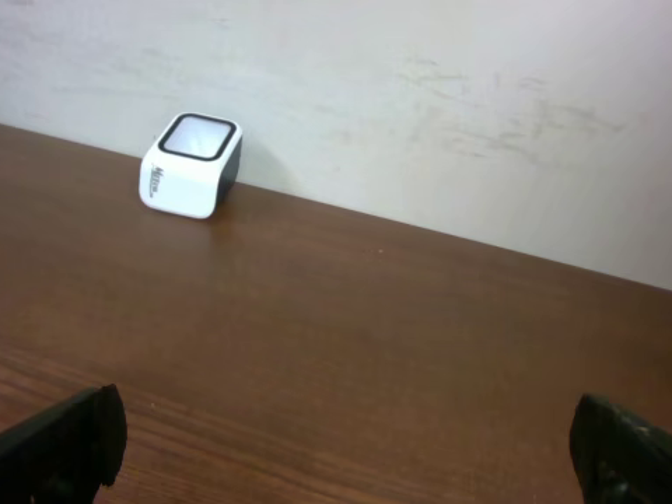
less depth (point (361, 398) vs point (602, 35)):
point (361, 398)
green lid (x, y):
not visible
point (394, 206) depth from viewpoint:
63 cm
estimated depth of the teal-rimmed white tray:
not in this picture
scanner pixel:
(189, 167)
